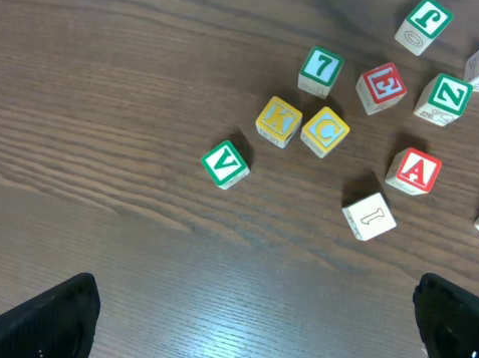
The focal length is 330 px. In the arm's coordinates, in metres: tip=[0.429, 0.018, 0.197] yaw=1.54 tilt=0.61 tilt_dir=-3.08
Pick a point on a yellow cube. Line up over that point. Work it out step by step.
Yellow cube: at (325, 130)
Going straight down, the gripper lands at: (266, 249)
Gap right in the image ≈ 0.050 m
Gap up in the image ≈ 0.100 m
Image right, in the arm's axes = (cos(yaw), sin(yaw)) = (cos(1.54), sin(1.54)) = (0.031, 1.000)
Image up, in the arm's axes = (-sin(yaw), cos(yaw)) = (-1.000, 0.031)
Move = gap right × image right + gap up × image up = 0.050 × (0.031, 1.000) + 0.100 × (-1.000, 0.031) = (-0.098, 0.053) m
Goal = tip + move = (0.429, 0.018) + (-0.098, 0.053) = (0.331, 0.071) m
Distance to move = √((-0.098)² + 0.053²) = 0.111 m
Lined up before moving (within 0.02 m)? 0.111 ≥ 0.02, so no
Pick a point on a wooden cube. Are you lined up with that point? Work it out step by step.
Wooden cube: at (413, 173)
Going straight down, the gripper lands at: (266, 249)
Gap right in the image ≈ 0.119 m
Gap up in the image ≈ 0.063 m
Image right, in the arm's axes = (cos(yaw), sin(yaw)) = (cos(1.54), sin(1.54)) = (0.031, 1.000)
Image up, in the arm's axes = (-sin(yaw), cos(yaw)) = (-1.000, 0.031)
Move = gap right × image right + gap up × image up = 0.119 × (0.031, 1.000) + 0.063 × (-1.000, 0.031) = (-0.059, 0.121) m
Goal = tip + move = (0.429, 0.018) + (-0.059, 0.121) = (0.370, 0.139) m
Distance to move = √((-0.059)² + 0.121²) = 0.135 m
Lined up (within 0.02 m)? 0.135 ≥ 0.02, so no
